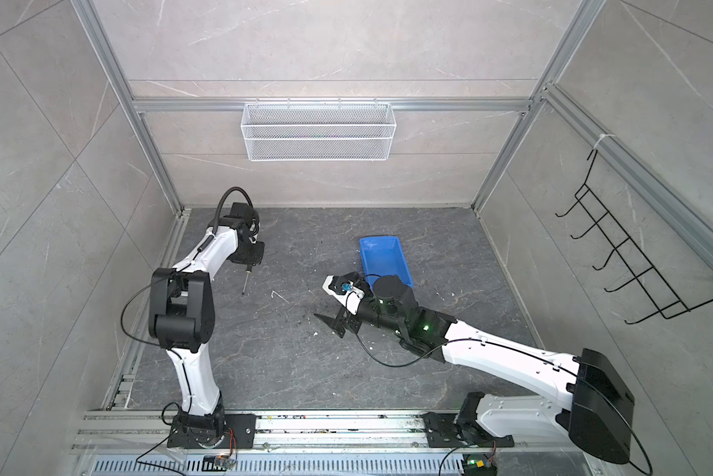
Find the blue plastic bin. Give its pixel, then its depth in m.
(384, 256), 1.076 m
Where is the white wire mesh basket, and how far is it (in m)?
(339, 136), 0.901 m
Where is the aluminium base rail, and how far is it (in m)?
(104, 431), 0.765 m
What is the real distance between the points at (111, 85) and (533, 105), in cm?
121.5
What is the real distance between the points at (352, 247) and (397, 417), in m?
0.531
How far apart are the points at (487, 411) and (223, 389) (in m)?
0.610
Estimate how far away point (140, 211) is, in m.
1.018
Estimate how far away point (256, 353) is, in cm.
87.4
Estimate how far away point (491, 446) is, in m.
0.729
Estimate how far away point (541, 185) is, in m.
0.950
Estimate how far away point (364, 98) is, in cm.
93.4
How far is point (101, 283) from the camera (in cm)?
82.1
